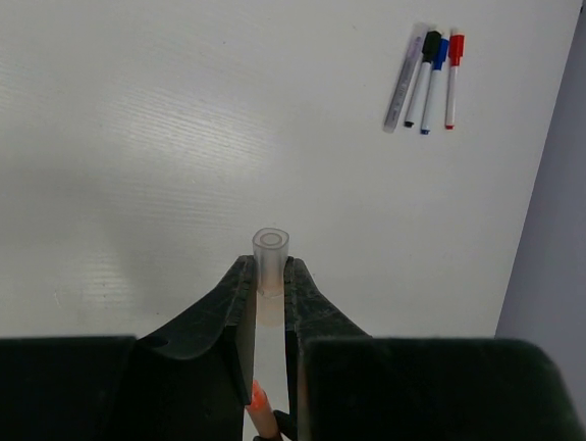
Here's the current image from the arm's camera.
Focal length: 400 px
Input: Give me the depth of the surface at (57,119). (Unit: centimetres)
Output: About 25.0 centimetres
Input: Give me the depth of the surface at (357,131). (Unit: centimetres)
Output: About 40.3 centimetres
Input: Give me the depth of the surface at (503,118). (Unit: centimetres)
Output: About 56.4 centimetres
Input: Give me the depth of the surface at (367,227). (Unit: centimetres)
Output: About 44.1 centimetres
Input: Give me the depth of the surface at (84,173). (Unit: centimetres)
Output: About 26.5 centimetres
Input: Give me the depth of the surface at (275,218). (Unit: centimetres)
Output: About 36.6 centimetres
